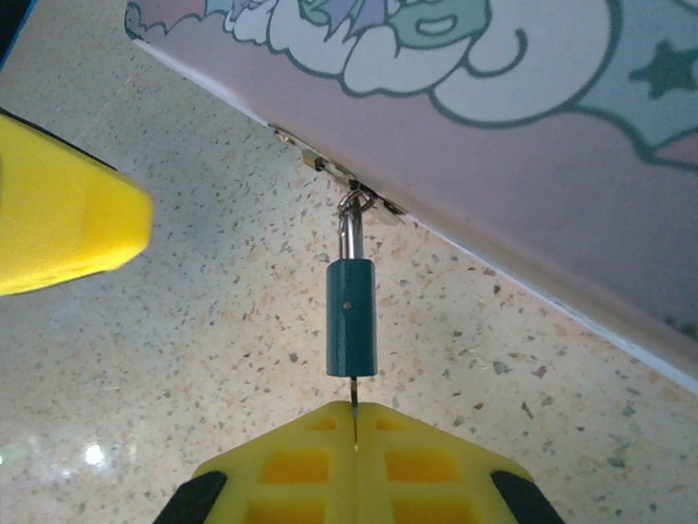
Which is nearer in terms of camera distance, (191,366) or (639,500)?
(639,500)

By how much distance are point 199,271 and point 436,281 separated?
11.4 centimetres

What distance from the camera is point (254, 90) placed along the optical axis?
7.8cm

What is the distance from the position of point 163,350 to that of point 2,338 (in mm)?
186

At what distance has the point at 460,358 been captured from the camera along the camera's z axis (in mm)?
119

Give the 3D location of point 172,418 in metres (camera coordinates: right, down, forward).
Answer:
(-0.074, 0.063, 0.177)

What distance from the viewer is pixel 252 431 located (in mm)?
152

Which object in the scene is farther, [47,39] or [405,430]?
[47,39]

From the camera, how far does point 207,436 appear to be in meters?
0.164

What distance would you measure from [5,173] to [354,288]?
110 mm

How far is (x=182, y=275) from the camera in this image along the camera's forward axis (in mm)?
198

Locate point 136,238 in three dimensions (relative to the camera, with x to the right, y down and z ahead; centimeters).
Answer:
(-6.1, -0.8, 12.2)

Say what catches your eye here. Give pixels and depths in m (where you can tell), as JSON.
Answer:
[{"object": "padlock", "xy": [351, 317], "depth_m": 0.087}, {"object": "cartoon-print tin", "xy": [524, 131]}, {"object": "thin dark key", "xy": [354, 395], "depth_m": 0.092}]

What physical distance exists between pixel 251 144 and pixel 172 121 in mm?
76

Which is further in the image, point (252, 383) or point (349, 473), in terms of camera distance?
point (252, 383)

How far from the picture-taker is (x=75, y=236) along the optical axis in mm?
120

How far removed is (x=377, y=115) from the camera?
0.200ft

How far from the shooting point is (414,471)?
73 millimetres
